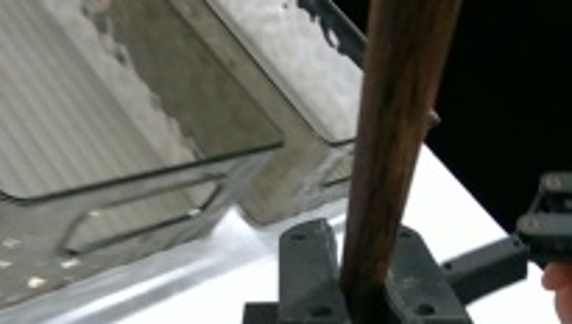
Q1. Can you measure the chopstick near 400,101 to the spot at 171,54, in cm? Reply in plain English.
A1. The distance from the chopstick near 400,101 to the spot at 171,54 is 29.7 centimeters.

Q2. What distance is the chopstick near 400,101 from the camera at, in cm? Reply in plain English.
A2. The range from the camera to the chopstick near 400,101 is 6.3 centimeters.

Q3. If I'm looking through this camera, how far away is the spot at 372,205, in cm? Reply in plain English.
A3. From where the picture was taken, the spot at 372,205 is about 7.5 centimeters away.

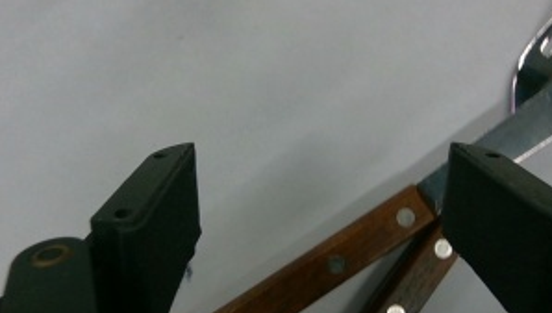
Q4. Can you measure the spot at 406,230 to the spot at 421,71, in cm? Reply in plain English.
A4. The distance from the spot at 406,230 to the spot at 421,71 is 5.5 centimeters.

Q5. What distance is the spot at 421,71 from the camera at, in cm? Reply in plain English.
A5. The range from the camera to the spot at 421,71 is 13.9 centimeters.

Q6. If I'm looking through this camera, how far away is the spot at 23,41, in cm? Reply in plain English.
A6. From where the picture was taken, the spot at 23,41 is about 15.1 centimeters away.

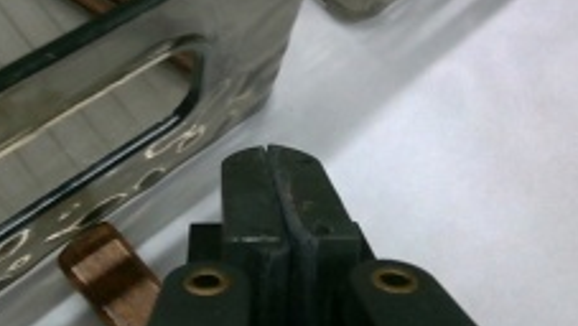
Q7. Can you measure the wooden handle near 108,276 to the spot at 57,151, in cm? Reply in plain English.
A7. The distance from the wooden handle near 108,276 to the spot at 57,151 is 4.0 centimeters.

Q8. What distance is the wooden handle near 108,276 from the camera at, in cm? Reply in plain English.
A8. The range from the camera to the wooden handle near 108,276 is 12.7 centimeters.

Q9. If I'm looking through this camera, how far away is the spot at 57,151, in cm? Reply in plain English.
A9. From where the picture was taken, the spot at 57,151 is about 14.3 centimeters away.

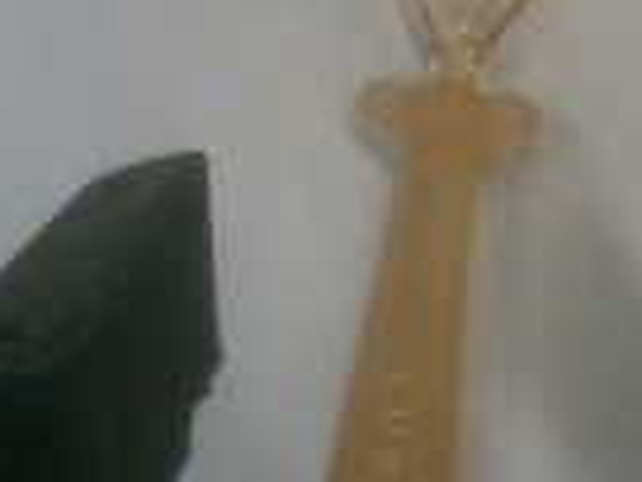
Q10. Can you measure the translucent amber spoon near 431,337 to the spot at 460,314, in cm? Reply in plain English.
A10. The distance from the translucent amber spoon near 431,337 to the spot at 460,314 is 0.7 centimeters.

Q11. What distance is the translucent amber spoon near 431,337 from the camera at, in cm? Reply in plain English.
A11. The range from the camera to the translucent amber spoon near 431,337 is 14.3 centimeters.

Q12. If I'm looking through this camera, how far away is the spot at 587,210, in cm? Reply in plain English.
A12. From where the picture was taken, the spot at 587,210 is about 15.4 centimeters away.

